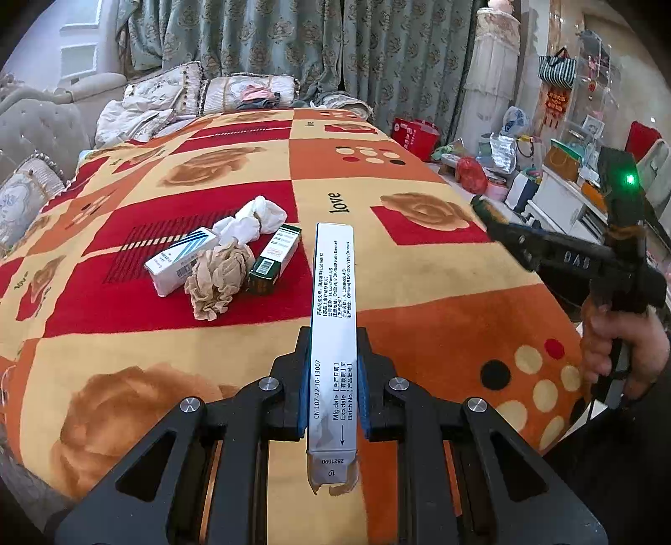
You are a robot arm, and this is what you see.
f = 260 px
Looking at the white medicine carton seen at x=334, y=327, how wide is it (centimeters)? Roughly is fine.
2
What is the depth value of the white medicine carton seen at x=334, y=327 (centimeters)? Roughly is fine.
10
